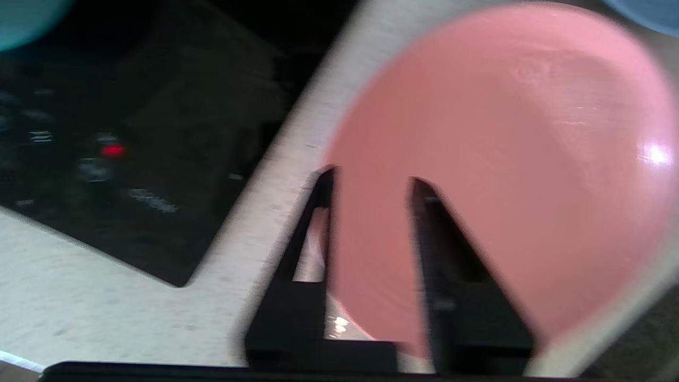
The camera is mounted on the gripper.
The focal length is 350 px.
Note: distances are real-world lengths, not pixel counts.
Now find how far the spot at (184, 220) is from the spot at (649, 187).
10.9 in
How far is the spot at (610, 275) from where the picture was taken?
8.6 in
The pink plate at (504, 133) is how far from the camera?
7.7 in
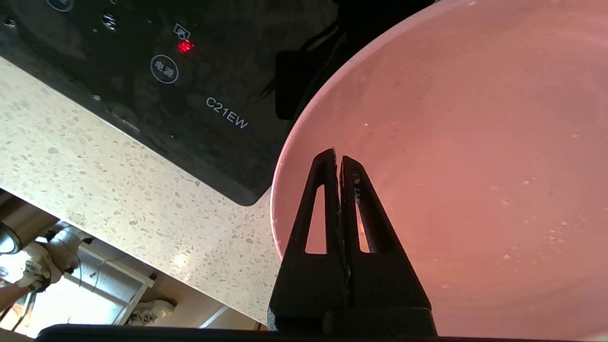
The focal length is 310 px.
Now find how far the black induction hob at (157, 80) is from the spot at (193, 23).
1.3 in
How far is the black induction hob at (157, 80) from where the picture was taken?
5.6 in
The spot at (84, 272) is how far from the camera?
57.7 in
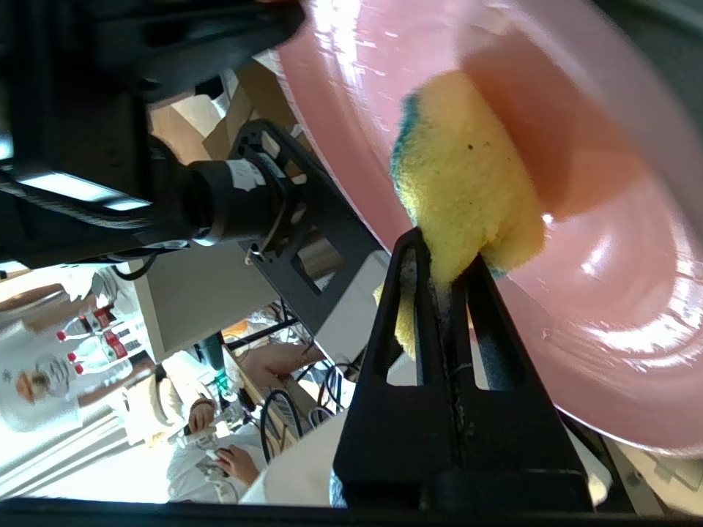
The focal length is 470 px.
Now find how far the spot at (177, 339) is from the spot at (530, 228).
65.0 in
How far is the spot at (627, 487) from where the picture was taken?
14.2 in
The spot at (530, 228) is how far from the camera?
5.2 in
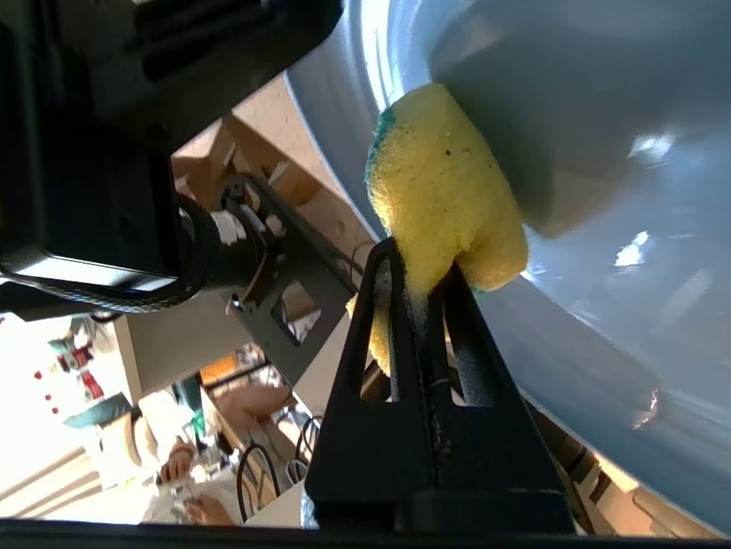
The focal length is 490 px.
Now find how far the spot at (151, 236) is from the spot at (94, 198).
0.8 in
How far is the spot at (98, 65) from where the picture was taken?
5.4 in
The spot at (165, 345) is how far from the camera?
63.6 in
